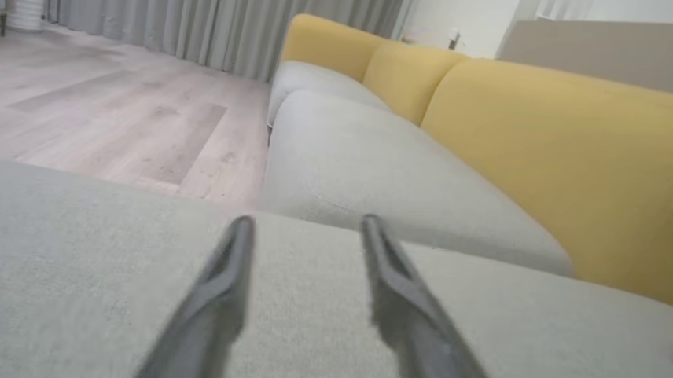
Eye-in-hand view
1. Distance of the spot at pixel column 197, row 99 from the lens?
2.25 metres
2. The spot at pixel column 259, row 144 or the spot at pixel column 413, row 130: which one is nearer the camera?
the spot at pixel column 413, row 130
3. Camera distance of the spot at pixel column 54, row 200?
0.32 metres
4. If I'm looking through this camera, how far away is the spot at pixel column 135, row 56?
2.86 metres
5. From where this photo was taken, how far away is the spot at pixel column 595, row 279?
0.75 metres
